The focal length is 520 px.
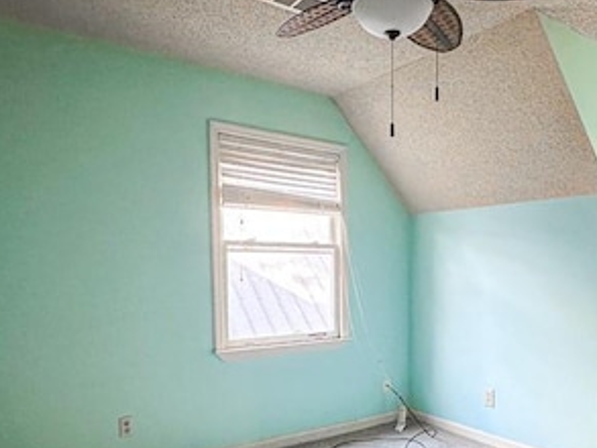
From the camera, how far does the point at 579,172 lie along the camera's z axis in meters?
2.89

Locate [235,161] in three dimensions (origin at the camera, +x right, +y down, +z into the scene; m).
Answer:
(-0.36, -0.36, 3.56)

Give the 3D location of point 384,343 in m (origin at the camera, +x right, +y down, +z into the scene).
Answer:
(0.71, 0.97, 4.05)

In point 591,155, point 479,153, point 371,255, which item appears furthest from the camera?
point 371,255

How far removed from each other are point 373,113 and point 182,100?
123cm

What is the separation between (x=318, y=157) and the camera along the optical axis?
12.6 ft

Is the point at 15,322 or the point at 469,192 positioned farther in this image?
the point at 469,192

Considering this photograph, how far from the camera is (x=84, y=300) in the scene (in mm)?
3059

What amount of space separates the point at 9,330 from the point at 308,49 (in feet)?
7.07

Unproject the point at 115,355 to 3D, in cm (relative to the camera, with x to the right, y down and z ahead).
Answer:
(-101, 77, 310)

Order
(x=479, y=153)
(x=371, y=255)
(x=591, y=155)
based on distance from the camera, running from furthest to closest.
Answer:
(x=371, y=255)
(x=479, y=153)
(x=591, y=155)

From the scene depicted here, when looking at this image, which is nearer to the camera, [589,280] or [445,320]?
[589,280]

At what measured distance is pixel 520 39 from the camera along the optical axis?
267cm

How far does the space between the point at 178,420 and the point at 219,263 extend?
100 cm

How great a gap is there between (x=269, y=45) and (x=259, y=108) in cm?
58

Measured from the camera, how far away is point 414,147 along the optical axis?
370cm

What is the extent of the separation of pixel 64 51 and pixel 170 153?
684mm

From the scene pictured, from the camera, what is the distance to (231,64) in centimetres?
342

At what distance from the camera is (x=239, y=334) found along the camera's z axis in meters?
3.51

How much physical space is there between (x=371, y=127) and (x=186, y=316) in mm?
1829

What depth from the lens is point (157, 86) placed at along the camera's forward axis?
3.36m

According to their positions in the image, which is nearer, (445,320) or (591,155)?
(591,155)

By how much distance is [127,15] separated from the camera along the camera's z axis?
288cm
